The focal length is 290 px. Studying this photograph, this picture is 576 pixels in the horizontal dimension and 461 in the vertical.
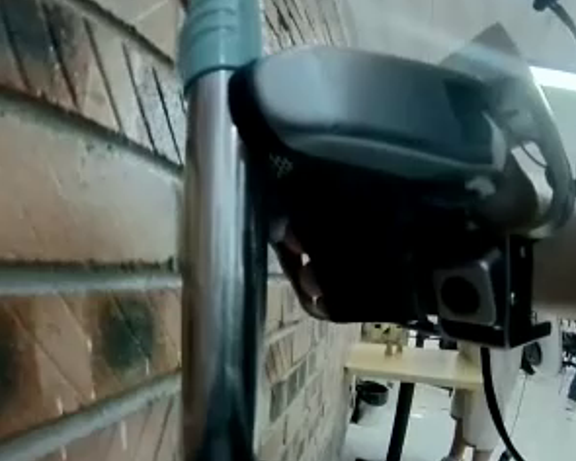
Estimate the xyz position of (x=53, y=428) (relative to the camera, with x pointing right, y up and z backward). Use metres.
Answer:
(-0.085, -0.070, -0.069)

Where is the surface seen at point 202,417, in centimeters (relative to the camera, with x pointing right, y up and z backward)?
(-2.2, -5.1, -6.8)

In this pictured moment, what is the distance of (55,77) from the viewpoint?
91 mm

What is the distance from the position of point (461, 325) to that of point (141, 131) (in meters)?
0.179

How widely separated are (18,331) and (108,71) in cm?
11.8

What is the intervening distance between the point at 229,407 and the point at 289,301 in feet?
0.988

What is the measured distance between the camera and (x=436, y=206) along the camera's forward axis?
135mm

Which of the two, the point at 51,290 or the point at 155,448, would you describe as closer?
the point at 51,290

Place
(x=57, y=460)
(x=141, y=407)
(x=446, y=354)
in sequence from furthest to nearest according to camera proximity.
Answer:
(x=446, y=354)
(x=141, y=407)
(x=57, y=460)

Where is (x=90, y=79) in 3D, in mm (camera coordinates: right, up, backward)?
(-78, 70, -108)

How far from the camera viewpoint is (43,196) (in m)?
0.084

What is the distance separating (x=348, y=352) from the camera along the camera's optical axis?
1300 mm

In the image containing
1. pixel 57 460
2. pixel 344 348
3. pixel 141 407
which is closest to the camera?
pixel 57 460

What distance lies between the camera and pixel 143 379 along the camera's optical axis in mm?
120

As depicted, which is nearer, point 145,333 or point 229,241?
point 229,241

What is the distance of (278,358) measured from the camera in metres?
0.324

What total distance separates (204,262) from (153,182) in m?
0.088

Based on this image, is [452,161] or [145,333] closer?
[452,161]

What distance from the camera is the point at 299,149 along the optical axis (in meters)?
0.073

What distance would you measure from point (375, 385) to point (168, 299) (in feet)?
7.870

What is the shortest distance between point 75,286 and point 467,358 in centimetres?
176.2

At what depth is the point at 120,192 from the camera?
0.121 meters

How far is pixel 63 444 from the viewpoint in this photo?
0.231 feet
